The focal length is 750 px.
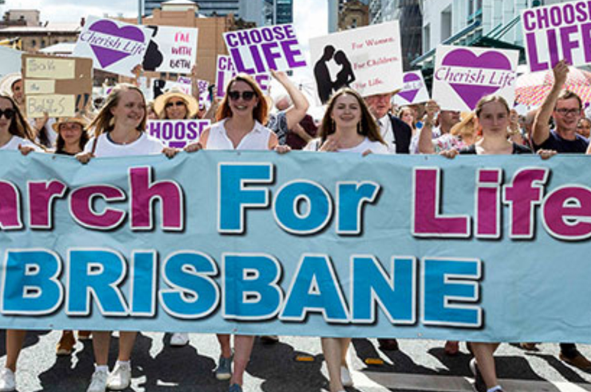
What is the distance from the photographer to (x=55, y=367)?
516 centimetres

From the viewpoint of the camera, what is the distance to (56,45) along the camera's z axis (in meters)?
35.7

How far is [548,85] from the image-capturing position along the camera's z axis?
1005 cm

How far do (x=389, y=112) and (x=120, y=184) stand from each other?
2.79m

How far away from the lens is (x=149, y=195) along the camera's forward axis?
4.58 metres

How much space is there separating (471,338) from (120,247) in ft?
7.07

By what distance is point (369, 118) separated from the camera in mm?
4829

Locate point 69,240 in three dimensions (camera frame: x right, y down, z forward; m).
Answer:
(-1.39, 0.27, 4.55)

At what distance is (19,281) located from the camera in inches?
177

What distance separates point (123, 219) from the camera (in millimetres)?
4578

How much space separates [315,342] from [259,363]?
75 cm

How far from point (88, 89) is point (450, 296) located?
11.7 feet

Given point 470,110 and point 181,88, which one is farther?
point 181,88

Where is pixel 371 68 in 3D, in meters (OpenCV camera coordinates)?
(0.64, -1.08, 6.42)

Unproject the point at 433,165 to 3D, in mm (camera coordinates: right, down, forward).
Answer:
(826, -184, 4565)

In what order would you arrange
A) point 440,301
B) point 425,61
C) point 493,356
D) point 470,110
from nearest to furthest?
point 440,301 → point 493,356 → point 470,110 → point 425,61

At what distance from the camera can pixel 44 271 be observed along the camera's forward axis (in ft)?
14.8

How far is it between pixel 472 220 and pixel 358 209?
26.4 inches

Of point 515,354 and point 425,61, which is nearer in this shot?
point 515,354

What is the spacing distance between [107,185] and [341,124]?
1510 mm

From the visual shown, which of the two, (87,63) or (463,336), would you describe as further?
(87,63)

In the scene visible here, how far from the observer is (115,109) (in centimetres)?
481

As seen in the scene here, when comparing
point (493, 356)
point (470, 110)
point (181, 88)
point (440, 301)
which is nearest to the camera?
point (440, 301)
